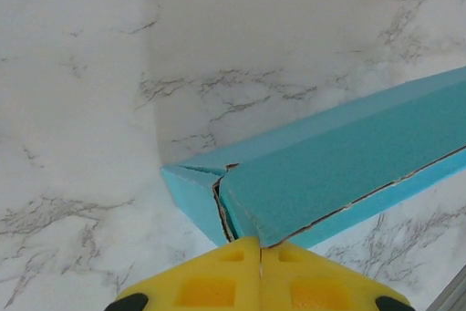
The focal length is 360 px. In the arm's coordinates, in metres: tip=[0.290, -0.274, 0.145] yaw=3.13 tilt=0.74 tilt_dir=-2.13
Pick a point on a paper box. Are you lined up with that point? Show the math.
Paper box: at (302, 181)
Where the gripper would land if lowered straight down: (167, 214)
Error right in the image ≈ 0.014 m
Error up in the image ≈ 0.021 m
Image right, in the arm's axes = (cos(yaw), sin(yaw)) = (cos(3.13), sin(3.13)) = (-1.000, 0.012)
Image up, in the arm's axes = (-sin(yaw), cos(yaw)) = (-0.012, -1.000)
Move = error right × image right + error up × image up = 0.014 × (-1.000, 0.012) + 0.021 × (-0.012, -1.000) = (-0.014, -0.021) m
Target = tip + move = (0.290, -0.274) + (-0.014, -0.021) = (0.276, -0.295) m
Length of the move = √((-0.014)² + (-0.021)²) = 0.025 m
Lined up (within 0.02 m)? 0.025 ≥ 0.02, so no
